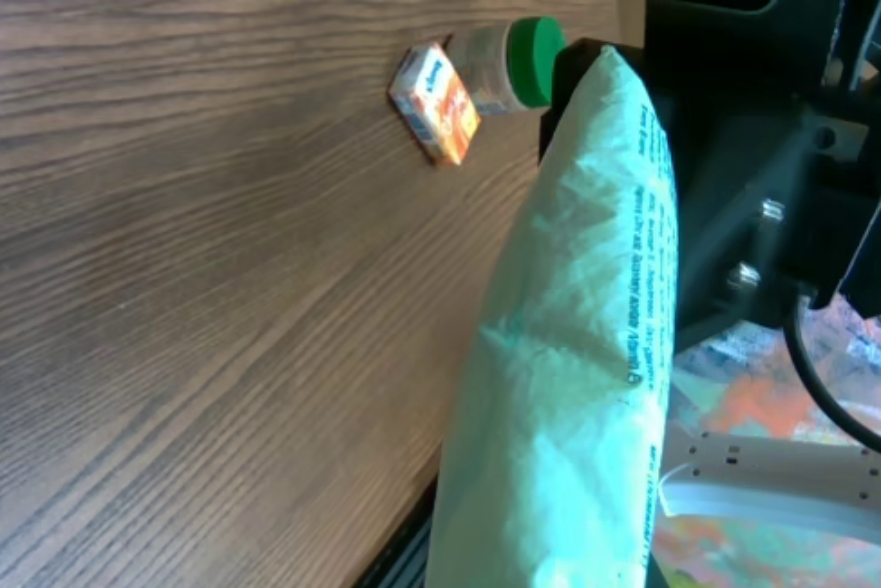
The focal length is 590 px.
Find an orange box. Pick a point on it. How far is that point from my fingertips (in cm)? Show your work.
Where the fingertips would meet: pixel (522, 536), depth ≈ 9.5 cm
Orange box: pixel (427, 91), depth ≈ 41.3 cm
Ahead = object depth - fingertip depth = 41.3 - 9.5 = 31.8 cm
Right of the fingertips ≈ -7.0 cm
Down from the fingertips ≈ -20.0 cm
Distance = √(ahead² + right² + down²) = √(31.8² + (-7.0)² + (-20.0)²) = 38.2 cm
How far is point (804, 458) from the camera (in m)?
0.42
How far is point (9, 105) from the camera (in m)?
0.23
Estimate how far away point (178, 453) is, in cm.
29.5
